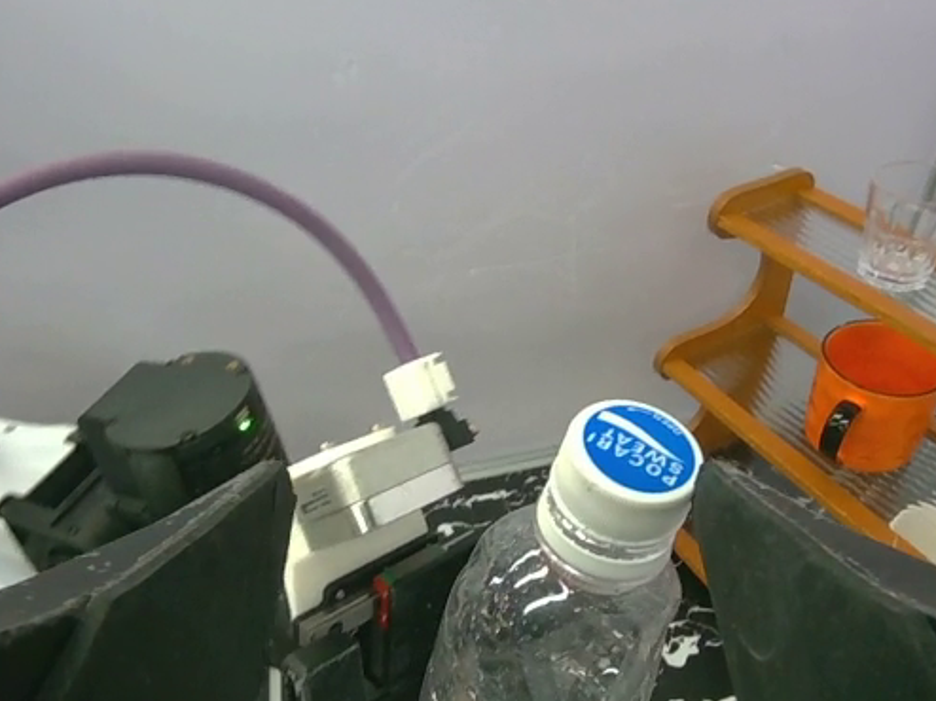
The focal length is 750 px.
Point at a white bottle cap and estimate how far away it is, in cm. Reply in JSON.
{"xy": [614, 501], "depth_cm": 14.5}
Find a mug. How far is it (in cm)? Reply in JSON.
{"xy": [876, 391], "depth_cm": 51.0}
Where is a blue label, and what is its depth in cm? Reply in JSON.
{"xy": [645, 449], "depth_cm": 15.3}
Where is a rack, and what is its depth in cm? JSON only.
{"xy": [745, 364], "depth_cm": 72.9}
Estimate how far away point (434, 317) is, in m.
0.730
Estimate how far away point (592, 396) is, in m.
0.839
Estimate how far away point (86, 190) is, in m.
0.590
